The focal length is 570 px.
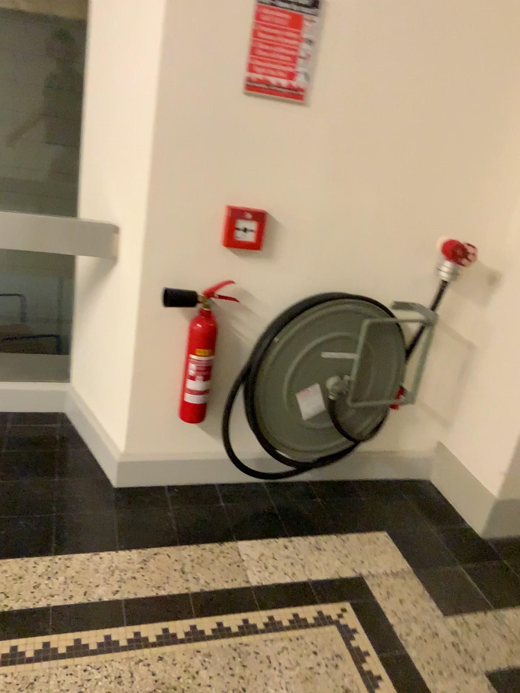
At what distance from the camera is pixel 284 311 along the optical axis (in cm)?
205

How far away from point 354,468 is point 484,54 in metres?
1.67

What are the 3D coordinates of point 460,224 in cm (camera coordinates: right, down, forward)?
(76, -46, 220)

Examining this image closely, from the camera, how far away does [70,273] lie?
8.01 ft

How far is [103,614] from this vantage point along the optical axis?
1.65 m

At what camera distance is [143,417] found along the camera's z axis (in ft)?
7.02

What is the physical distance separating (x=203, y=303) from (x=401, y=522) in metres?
1.17

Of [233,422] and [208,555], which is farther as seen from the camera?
[233,422]

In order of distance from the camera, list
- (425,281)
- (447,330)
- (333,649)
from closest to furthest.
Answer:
(333,649), (425,281), (447,330)

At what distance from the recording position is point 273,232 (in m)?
2.02

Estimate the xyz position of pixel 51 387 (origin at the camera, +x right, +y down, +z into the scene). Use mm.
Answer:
(-953, 194, 2613)

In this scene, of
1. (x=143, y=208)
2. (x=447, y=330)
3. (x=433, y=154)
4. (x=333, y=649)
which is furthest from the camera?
(x=447, y=330)

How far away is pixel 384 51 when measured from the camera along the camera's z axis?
73.7 inches

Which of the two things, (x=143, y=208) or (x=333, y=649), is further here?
(x=143, y=208)

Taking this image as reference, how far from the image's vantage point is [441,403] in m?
2.50

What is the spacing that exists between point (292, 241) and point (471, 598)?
1.37 m

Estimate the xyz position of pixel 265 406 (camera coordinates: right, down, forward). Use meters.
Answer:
(0.02, 0.22, 2.06)

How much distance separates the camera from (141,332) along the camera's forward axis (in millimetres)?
2016

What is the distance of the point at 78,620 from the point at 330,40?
6.20 feet

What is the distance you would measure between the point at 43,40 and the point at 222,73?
800 millimetres

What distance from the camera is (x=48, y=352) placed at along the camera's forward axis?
274 centimetres

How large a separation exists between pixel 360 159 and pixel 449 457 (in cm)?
130

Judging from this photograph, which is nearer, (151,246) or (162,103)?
(162,103)
